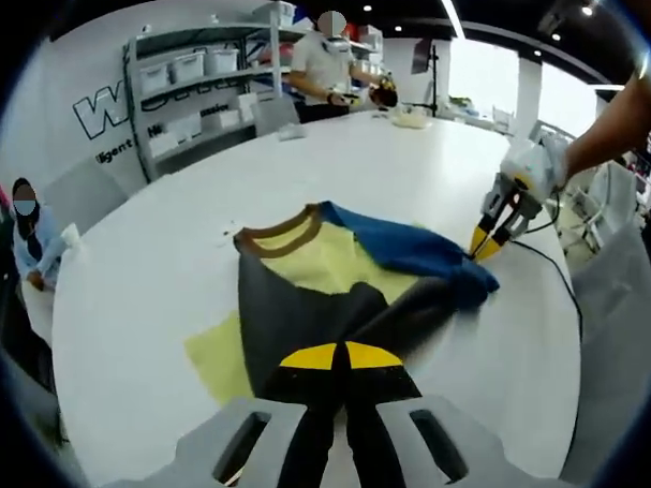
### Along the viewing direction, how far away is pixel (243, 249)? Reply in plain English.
Pixel (243, 249) lies at roughly 301 millimeters from the camera.

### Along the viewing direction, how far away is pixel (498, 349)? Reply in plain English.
Pixel (498, 349) lies at roughly 175 millimeters from the camera.

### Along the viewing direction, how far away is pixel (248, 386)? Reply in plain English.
Pixel (248, 386) lies at roughly 170 millimeters from the camera.

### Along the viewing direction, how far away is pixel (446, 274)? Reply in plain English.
Pixel (446, 274) lies at roughly 251 millimeters from the camera.

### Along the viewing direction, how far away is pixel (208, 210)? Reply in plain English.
Pixel (208, 210) lies at roughly 440 millimeters from the camera.

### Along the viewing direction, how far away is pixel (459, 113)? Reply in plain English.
Pixel (459, 113) lies at roughly 2507 millimeters from the camera.

